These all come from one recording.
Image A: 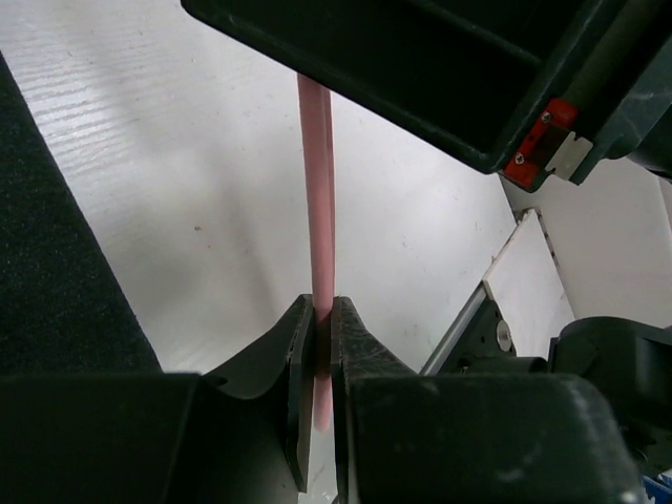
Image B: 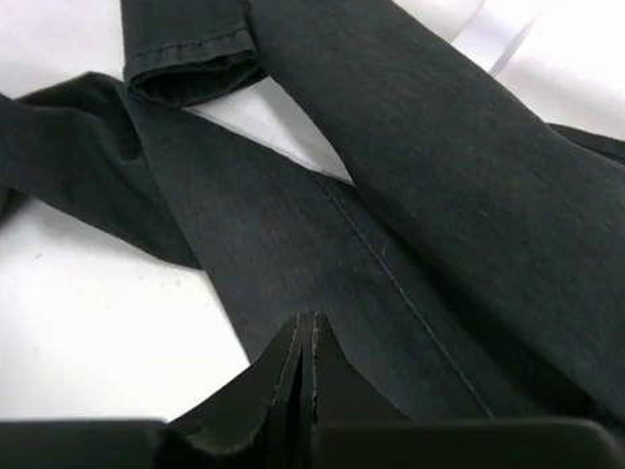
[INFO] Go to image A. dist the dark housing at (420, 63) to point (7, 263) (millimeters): 122
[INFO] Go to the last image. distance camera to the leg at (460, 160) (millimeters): 247
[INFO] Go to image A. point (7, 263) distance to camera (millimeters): 115
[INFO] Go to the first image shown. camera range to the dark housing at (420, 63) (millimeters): 90
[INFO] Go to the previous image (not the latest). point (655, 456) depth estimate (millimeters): 227
